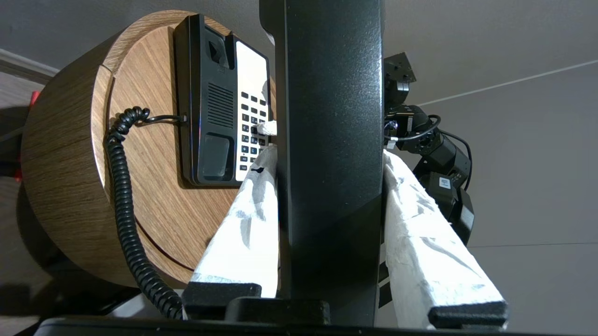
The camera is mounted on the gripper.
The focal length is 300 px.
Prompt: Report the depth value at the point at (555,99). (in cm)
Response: 88.5 cm

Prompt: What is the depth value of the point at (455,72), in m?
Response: 0.885 m

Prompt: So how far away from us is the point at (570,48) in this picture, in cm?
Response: 81.5 cm

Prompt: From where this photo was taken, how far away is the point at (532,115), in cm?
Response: 90.4 cm

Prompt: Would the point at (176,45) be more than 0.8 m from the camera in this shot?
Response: No

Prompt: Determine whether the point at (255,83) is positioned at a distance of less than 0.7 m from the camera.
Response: Yes

